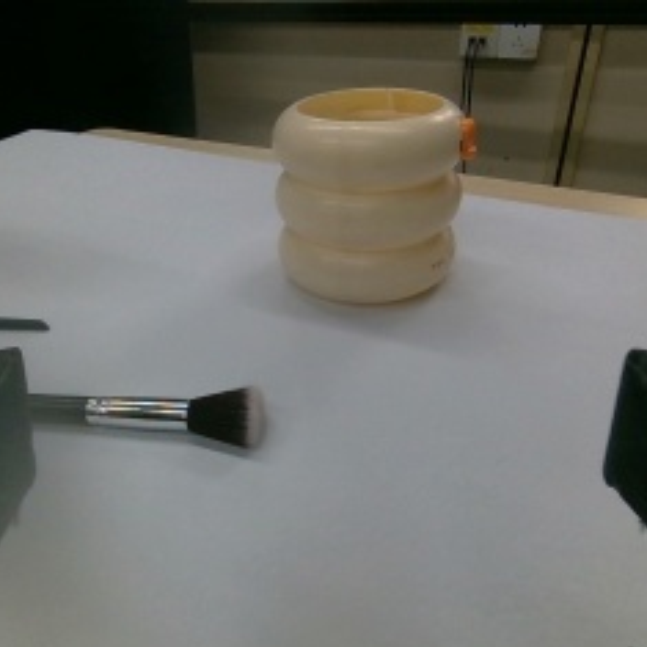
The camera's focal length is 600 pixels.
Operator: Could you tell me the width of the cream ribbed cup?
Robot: 97 mm.
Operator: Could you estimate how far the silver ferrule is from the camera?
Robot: 255 mm.
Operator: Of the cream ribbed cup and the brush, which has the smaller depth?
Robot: The brush.
